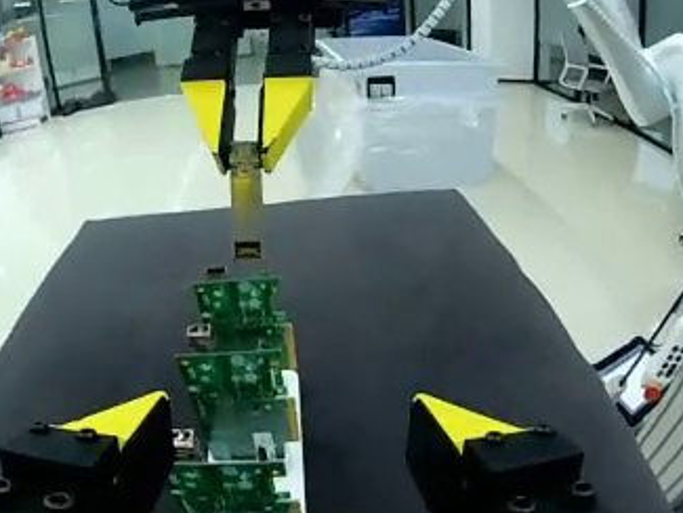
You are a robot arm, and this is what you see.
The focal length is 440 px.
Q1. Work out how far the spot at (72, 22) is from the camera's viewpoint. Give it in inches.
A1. Approximately 174.1 in.

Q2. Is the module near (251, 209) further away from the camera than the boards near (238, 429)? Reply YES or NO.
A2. NO.

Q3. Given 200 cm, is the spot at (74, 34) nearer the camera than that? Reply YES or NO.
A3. NO.

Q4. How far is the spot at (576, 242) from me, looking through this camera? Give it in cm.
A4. Approximately 215.2 cm.

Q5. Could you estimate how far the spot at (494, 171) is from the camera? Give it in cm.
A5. Approximately 297.4 cm.

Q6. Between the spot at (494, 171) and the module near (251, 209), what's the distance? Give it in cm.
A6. Approximately 306.3 cm.

